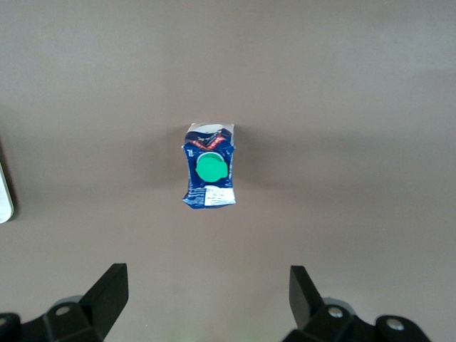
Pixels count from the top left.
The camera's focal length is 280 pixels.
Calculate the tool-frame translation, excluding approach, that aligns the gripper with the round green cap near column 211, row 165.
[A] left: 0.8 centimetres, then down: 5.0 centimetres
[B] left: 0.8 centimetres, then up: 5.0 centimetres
B
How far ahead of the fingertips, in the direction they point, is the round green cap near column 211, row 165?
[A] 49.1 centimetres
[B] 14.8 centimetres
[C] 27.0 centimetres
B
